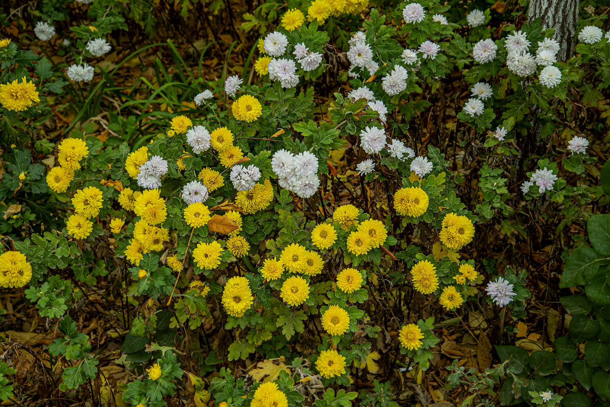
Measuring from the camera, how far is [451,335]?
2.54 m

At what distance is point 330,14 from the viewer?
246 cm

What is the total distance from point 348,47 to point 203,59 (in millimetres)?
1700

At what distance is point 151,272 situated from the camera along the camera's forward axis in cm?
193

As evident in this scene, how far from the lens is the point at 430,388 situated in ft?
7.63

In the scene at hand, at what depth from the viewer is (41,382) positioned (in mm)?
2043

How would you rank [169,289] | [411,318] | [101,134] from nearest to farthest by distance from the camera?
1. [169,289]
2. [411,318]
3. [101,134]

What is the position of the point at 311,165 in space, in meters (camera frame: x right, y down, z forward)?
(0.02, -0.14, 1.73)

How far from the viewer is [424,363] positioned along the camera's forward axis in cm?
190

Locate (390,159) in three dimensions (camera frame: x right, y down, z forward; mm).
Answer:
(364, -189, 2041)

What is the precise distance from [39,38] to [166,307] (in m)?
2.82

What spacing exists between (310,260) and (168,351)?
2.04ft

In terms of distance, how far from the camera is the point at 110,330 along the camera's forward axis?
265 cm

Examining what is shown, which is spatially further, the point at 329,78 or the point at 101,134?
the point at 101,134

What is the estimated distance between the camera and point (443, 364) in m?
2.45

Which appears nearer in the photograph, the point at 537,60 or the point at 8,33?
the point at 537,60

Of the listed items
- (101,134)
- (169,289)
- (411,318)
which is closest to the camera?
(169,289)

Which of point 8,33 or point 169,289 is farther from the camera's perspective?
point 8,33

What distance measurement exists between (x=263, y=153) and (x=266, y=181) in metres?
0.12

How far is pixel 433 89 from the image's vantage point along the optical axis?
236cm

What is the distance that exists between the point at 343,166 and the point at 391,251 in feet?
3.40

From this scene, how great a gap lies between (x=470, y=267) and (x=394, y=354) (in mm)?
577

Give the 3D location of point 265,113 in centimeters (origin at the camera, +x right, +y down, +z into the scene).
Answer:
(-18, -40, 211)
